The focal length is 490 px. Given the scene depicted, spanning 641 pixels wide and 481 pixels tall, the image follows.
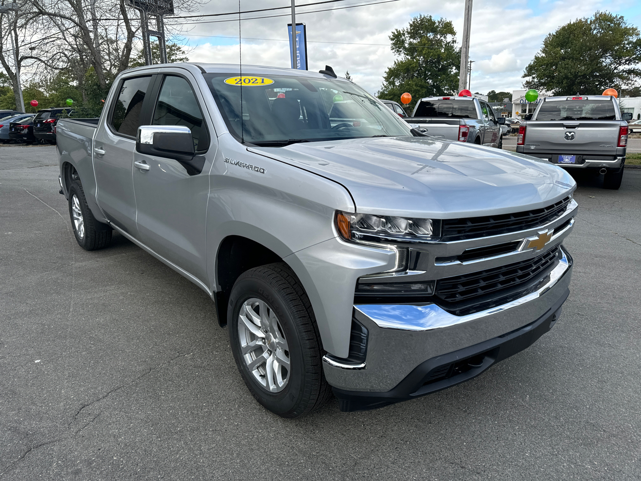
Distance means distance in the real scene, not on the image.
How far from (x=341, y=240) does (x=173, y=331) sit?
2.08 metres

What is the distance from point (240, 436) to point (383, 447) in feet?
2.34

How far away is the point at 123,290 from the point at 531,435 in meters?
3.46

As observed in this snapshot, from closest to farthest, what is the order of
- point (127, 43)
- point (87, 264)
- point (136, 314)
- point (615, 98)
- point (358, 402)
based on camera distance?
point (358, 402)
point (136, 314)
point (87, 264)
point (615, 98)
point (127, 43)

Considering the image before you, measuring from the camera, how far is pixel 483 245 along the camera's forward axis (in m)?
2.10

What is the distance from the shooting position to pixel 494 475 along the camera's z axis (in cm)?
220

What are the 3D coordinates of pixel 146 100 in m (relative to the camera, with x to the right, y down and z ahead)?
(-1.36, -1.09, 3.86)

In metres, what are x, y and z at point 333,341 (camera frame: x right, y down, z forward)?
(0.06, 0.43, 2.09)

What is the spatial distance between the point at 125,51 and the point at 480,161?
77.4 ft

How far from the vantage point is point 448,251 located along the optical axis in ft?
6.59

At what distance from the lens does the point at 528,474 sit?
2205 mm

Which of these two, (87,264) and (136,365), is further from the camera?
(87,264)

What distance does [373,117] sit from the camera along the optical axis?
12.5 ft

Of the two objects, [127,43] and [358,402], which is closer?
[358,402]

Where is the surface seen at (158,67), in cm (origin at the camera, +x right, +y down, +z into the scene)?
(-126, -134, 384)

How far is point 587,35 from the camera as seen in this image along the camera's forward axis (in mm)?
50531

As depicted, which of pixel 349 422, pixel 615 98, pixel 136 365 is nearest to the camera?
pixel 349 422

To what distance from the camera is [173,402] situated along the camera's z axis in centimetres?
273

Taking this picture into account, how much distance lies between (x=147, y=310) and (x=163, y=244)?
2.52ft

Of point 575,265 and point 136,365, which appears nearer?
point 136,365

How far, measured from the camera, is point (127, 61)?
22.6m

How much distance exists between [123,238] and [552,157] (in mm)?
8181

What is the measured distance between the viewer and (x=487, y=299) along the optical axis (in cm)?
223
